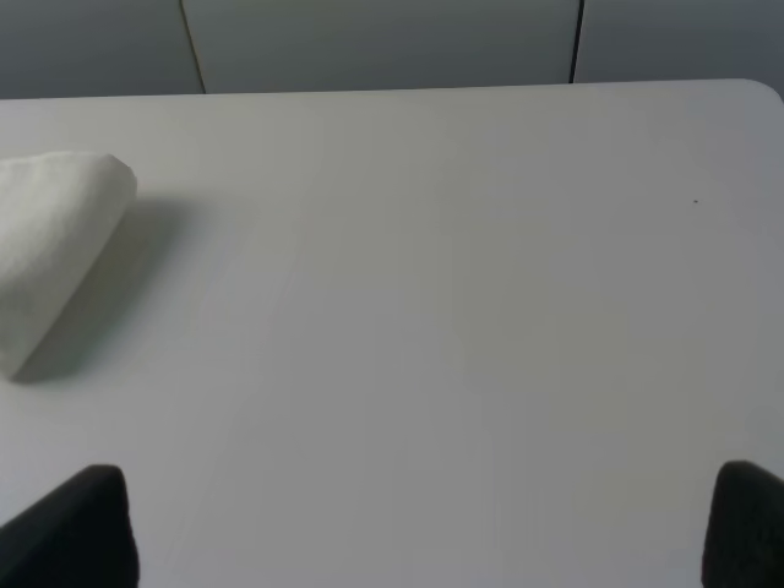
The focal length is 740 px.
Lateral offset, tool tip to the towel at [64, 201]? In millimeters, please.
left by 214 mm
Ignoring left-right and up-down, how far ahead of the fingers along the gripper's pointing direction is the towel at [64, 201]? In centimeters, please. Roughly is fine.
37 cm
